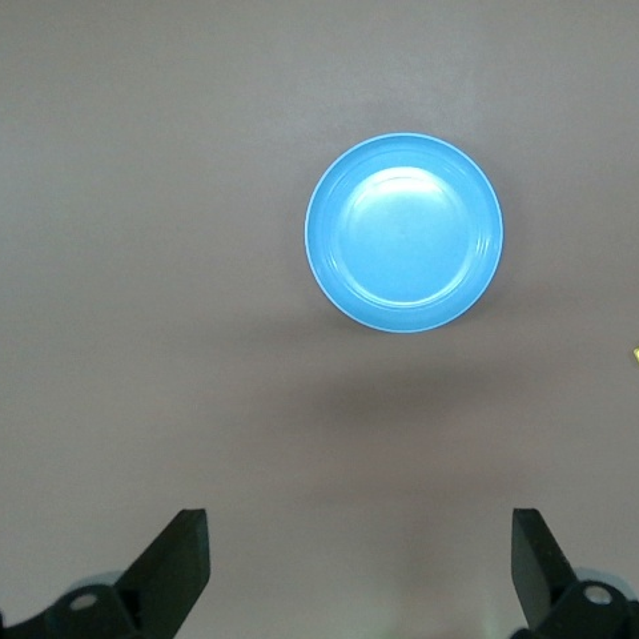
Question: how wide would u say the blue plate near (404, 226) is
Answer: 19.8 centimetres

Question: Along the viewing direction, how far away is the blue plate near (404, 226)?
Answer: 53.2 centimetres

